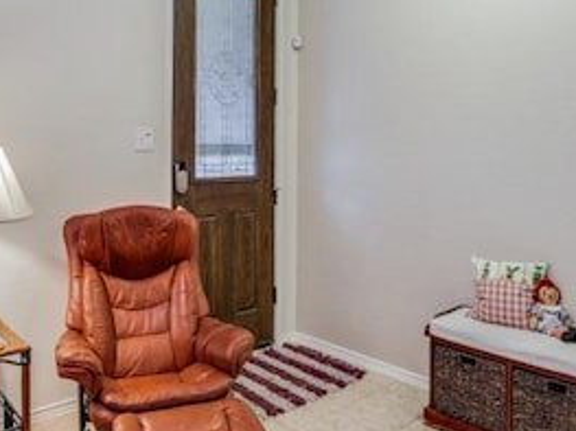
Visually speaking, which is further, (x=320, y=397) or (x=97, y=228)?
(x=320, y=397)

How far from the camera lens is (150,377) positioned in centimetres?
242

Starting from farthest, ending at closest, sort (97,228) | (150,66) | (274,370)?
(274,370) → (150,66) → (97,228)

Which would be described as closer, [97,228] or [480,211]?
[97,228]

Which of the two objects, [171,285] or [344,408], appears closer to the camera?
[171,285]

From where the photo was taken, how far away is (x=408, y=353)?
3481 mm

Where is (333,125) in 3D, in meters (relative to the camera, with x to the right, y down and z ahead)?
(0.27, -0.61, 3.66)

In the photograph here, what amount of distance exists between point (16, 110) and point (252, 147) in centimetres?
160

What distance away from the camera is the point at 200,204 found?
3.38 meters

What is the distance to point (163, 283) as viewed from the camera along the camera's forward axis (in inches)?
103

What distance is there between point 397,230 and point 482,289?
0.63 m

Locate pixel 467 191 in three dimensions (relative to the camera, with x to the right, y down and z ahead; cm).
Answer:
(92, -17, 316)

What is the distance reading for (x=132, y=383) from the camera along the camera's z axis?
7.61ft

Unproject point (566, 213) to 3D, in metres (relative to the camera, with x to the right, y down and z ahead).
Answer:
(1.26, -0.05, 2.87)

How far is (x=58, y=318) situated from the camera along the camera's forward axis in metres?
2.78

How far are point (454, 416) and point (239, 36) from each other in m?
2.39

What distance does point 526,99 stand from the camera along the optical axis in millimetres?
2901

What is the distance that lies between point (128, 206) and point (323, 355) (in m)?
1.74

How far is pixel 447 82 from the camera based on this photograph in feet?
10.3

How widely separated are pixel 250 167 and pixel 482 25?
160 cm

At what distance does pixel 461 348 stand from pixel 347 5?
206 cm

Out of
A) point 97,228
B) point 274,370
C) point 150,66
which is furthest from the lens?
point 274,370

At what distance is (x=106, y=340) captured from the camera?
2.40 m
